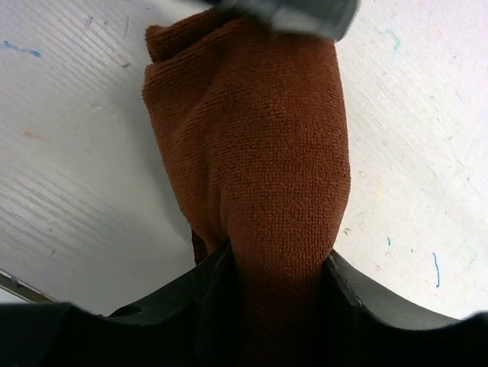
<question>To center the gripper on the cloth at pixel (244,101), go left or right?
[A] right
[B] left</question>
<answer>B</answer>
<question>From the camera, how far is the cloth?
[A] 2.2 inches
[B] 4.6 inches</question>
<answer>B</answer>
